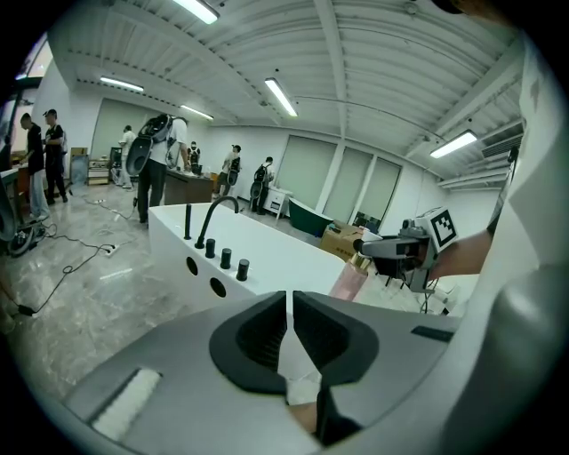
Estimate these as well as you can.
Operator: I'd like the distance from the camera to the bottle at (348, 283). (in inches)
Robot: Estimated at 8.8 inches.
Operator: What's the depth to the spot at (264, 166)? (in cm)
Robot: About 331.9 centimeters.
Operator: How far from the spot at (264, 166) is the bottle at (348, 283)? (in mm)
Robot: It's about 3581 millimeters.
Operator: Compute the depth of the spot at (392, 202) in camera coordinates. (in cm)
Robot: Approximately 301.6 centimeters.
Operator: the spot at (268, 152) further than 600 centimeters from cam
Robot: No
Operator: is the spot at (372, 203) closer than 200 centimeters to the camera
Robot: No
